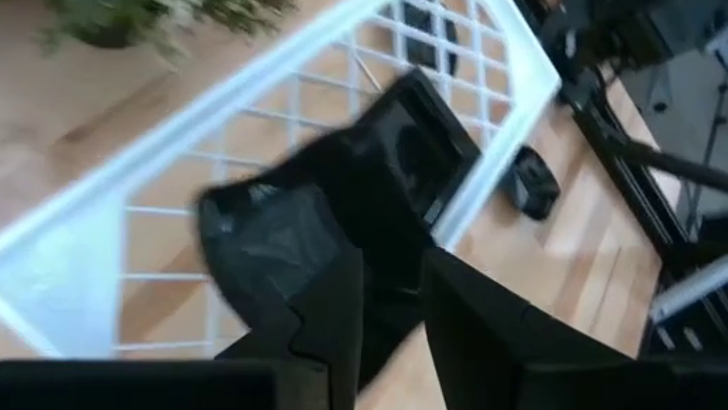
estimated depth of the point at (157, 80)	32.7 centimetres
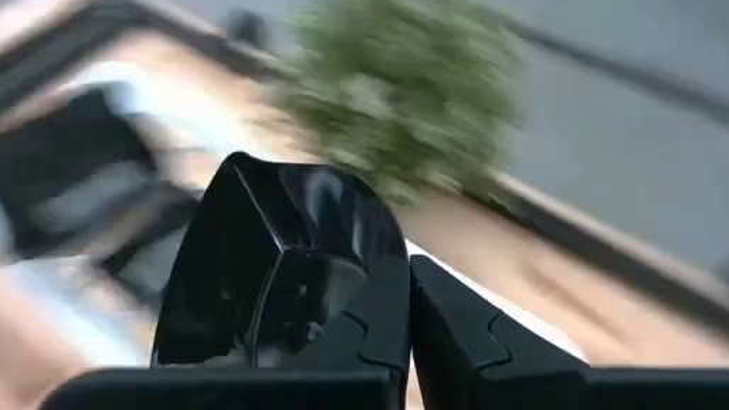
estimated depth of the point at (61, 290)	40.1 centimetres
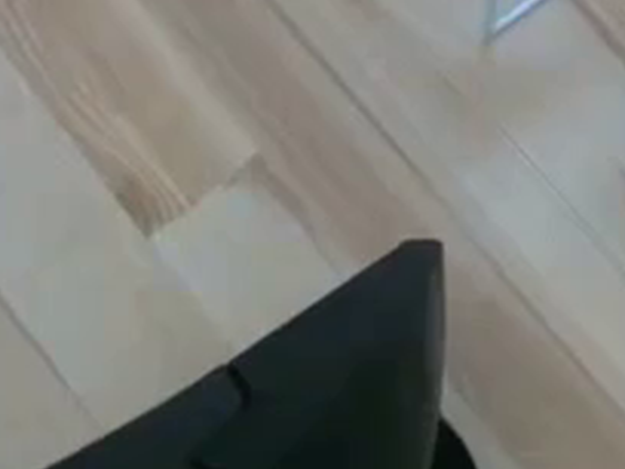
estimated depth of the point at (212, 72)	34.4 centimetres
